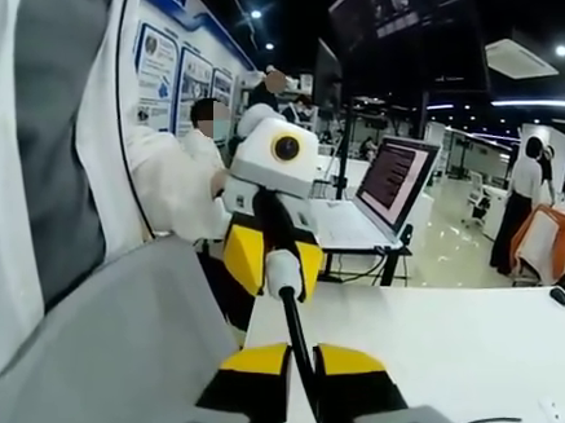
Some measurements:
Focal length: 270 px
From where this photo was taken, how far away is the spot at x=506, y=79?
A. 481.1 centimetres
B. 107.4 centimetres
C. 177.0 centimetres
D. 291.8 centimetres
D
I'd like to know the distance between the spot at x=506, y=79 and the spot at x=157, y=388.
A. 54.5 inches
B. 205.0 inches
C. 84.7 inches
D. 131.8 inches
B
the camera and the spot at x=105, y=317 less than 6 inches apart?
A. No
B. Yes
A
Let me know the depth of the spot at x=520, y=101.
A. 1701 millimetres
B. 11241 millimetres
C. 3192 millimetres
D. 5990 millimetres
C
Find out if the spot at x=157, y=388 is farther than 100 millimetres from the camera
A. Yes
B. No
A
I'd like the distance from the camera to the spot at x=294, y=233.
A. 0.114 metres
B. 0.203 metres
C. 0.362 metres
B
